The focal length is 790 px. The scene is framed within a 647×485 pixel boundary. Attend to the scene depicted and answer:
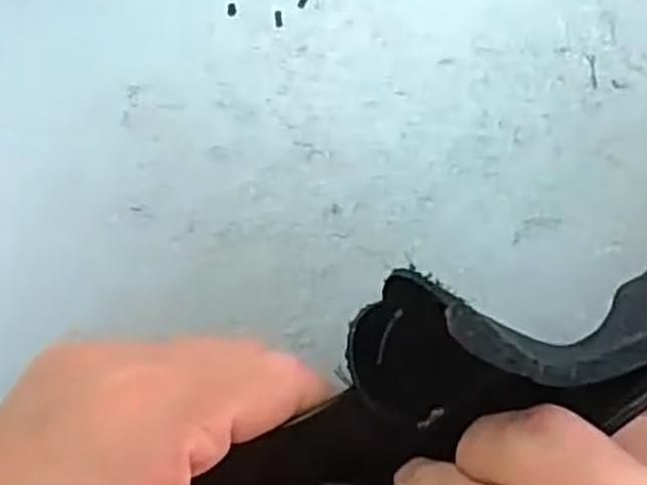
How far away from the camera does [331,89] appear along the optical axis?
21.9 centimetres

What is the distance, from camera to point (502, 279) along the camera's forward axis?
0.723 ft

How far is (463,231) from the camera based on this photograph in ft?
0.722

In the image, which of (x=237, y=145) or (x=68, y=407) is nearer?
(x=68, y=407)

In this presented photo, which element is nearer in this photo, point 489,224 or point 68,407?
point 68,407

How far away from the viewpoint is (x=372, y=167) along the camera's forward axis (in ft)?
0.718

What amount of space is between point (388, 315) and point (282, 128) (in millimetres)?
63

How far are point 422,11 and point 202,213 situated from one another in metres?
0.083

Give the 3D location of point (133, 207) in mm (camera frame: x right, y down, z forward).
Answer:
(-52, -9, 213)

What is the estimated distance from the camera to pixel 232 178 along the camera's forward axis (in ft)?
0.712

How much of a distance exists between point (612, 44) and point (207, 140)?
0.379 feet

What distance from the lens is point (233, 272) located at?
21.5 centimetres

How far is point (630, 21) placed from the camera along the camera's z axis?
0.226m

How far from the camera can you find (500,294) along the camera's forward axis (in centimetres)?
22.1

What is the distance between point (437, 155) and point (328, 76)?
37 millimetres

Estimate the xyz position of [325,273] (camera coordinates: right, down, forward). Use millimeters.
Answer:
(0, 9, 216)

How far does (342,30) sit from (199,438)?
4.72 inches

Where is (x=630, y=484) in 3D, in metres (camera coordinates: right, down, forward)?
(0.059, 0.047, 0.155)

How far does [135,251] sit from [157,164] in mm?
25

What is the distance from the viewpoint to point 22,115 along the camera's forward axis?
0.702 feet
